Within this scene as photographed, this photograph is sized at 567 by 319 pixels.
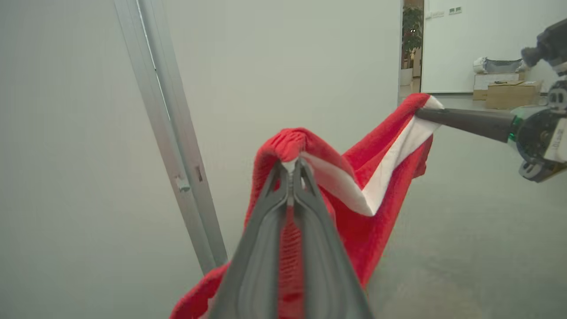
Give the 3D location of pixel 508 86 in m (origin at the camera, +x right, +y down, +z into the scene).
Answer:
(2.849, -0.834, 2.625)

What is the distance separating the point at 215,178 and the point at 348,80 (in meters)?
0.564

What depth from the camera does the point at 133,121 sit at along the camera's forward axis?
14.17 inches

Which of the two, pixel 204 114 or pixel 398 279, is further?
pixel 204 114

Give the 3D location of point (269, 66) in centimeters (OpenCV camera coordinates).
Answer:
(-3.6, -21.5, 53.9)

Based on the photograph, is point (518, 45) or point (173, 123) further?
point (518, 45)

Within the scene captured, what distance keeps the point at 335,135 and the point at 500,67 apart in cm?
355.6

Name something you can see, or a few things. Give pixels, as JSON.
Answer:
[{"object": "white band", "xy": [377, 190]}]

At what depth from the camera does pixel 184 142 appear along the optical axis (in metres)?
0.431

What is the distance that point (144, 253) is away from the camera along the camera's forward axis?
39.8 cm

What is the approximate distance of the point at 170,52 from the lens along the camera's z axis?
1.276ft

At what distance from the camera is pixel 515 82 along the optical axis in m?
2.665

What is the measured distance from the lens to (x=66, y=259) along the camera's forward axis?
1.048ft

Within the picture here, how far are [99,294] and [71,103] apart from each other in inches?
12.68

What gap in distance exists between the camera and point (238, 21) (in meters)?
0.468

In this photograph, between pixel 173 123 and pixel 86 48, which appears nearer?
pixel 86 48

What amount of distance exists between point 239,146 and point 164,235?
0.789 ft

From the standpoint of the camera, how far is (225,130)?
0.488 m
